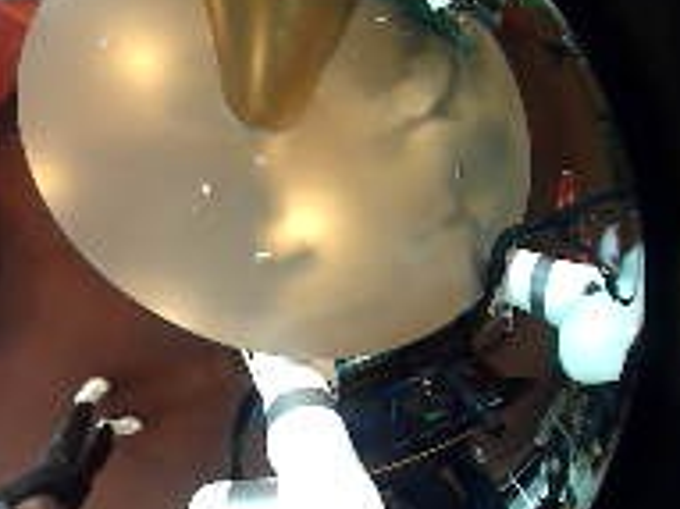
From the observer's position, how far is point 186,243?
294 millimetres

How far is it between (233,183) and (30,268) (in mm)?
1392

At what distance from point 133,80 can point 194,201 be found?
0.193 m

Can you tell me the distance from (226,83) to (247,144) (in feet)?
0.297

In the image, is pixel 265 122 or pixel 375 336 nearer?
pixel 265 122

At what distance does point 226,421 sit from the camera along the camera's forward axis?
3.781 ft

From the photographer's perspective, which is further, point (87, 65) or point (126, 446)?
point (126, 446)

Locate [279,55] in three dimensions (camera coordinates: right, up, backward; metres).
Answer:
(-0.023, 0.138, -0.167)

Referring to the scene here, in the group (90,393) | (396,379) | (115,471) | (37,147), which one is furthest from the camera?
(115,471)

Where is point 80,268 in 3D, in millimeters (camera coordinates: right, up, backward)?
(-1142, -42, -811)

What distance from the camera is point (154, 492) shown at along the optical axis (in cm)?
105.5

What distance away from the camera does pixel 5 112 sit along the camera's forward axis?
537mm

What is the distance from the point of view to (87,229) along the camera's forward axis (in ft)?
0.784

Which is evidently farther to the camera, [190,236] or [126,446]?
[126,446]

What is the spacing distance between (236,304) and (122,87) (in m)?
0.338

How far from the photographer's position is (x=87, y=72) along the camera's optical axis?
21.8 centimetres

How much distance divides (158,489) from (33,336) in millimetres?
1320

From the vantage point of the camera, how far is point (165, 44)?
25.9 centimetres

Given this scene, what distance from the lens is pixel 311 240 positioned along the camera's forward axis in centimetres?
35.0

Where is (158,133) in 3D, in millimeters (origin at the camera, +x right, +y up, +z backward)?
(-202, 163, -267)

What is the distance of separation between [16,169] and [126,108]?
1.338m

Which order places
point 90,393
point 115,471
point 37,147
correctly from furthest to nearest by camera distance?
point 115,471
point 90,393
point 37,147

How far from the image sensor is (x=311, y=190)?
0.343 metres
